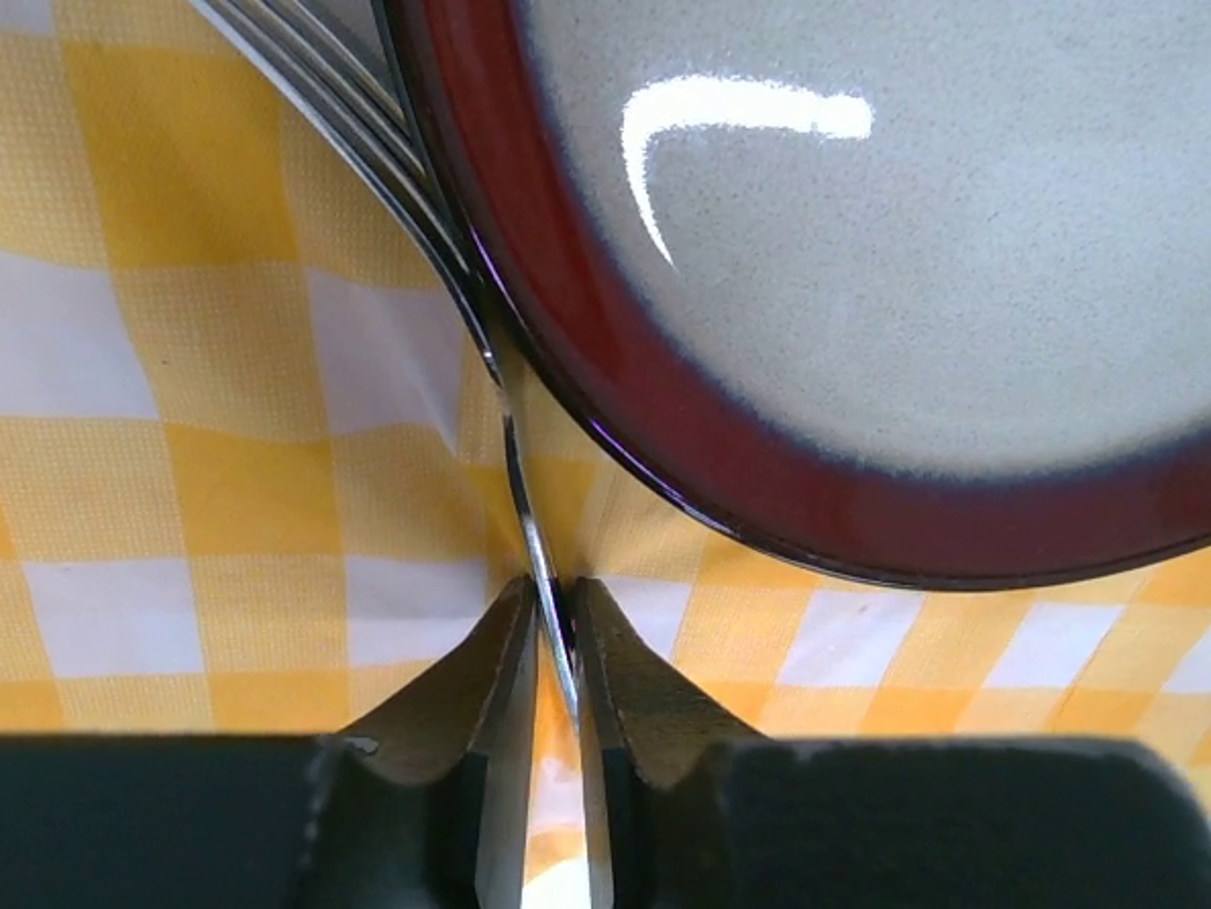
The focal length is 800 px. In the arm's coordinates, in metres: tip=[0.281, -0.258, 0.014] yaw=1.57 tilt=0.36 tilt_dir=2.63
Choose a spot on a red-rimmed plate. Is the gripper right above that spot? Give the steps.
Red-rimmed plate: at (851, 265)
Going straight down, the gripper lands at: (554, 593)
Offset right in the picture ~ 0.041 m
Offset up in the picture ~ 0.063 m
Picture right, in the arm's axes = (cos(yaw), sin(yaw)) = (cos(1.57), sin(1.57)) = (0.001, 1.000)
Picture up, in the arm's axes = (-sin(yaw), cos(yaw)) = (-1.000, 0.001)
Move = offset right * picture right + offset up * picture up = 0.041 * (0.001, 1.000) + 0.063 * (-1.000, 0.001) = (-0.063, 0.041) m
Goal = tip + move = (0.281, -0.258) + (-0.063, 0.041) = (0.218, -0.217) m
Distance to move = sqrt((-0.063)**2 + 0.041**2) = 0.075 m
Lined up (within 0.02 m)? 0.075 >= 0.02, so no
